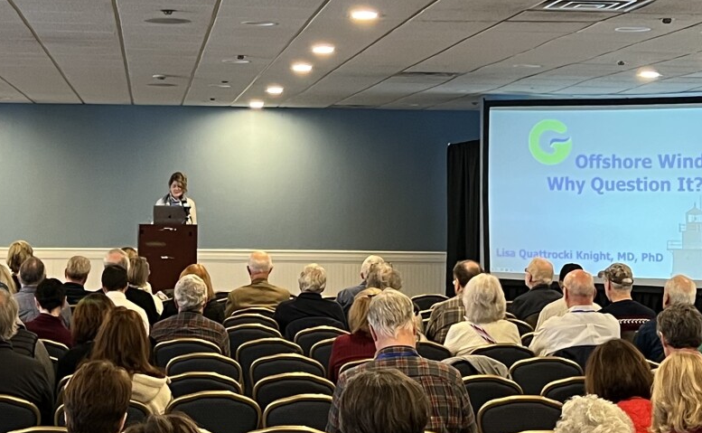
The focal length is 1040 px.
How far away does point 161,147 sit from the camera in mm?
16563

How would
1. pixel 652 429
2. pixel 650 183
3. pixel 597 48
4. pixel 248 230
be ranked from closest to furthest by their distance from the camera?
pixel 652 429 → pixel 597 48 → pixel 650 183 → pixel 248 230

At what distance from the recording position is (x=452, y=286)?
1623 centimetres

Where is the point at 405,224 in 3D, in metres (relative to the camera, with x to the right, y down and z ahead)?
(0.90, 0.13, 17.17)

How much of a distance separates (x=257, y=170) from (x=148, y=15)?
845 cm

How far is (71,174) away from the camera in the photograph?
16367mm

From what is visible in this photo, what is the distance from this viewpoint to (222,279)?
16636 millimetres

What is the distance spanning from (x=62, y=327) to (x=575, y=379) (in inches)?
135

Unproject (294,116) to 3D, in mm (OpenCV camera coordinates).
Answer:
(-909, -1628, 16805)

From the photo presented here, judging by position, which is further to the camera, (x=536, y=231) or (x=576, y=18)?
(x=536, y=231)

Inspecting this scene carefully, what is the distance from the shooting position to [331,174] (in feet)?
55.4

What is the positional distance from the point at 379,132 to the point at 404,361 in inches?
503

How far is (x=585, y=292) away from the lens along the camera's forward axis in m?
7.19

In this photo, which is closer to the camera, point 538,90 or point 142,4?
point 142,4

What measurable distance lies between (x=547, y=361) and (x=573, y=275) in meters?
1.28

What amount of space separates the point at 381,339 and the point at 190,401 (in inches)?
39.1

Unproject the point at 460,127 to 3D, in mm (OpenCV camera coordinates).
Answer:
(1812, -1483, 17210)

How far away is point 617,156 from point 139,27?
22.1 ft

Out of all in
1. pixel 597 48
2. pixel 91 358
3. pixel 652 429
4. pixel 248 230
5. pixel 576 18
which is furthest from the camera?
pixel 248 230

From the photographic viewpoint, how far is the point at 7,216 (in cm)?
1622

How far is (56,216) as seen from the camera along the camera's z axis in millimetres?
16298

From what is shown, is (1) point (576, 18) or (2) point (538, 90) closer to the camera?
(1) point (576, 18)

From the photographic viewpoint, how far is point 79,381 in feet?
10.9
